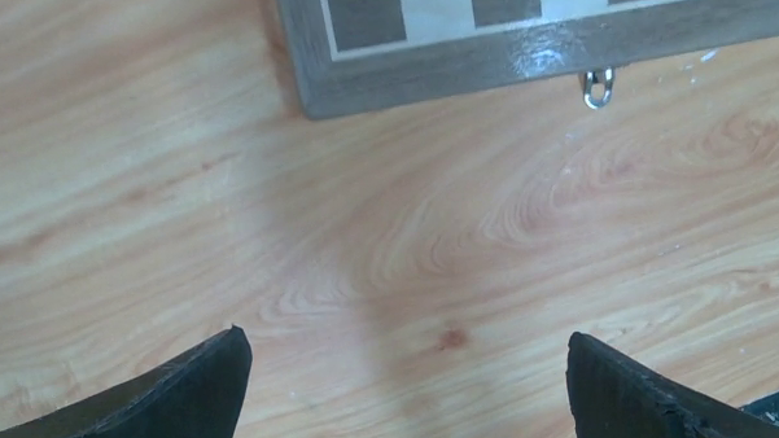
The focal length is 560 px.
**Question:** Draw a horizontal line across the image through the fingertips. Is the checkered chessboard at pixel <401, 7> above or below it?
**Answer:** Above.

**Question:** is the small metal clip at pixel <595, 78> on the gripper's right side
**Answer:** Yep.

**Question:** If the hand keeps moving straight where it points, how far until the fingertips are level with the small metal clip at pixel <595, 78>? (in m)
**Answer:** 0.172 metres.

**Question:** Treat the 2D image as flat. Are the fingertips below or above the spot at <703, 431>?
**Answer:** Above.

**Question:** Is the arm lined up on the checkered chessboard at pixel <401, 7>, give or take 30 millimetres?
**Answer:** Yep.

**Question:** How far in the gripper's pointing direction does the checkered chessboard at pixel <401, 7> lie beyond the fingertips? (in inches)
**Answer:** 6.4 inches.

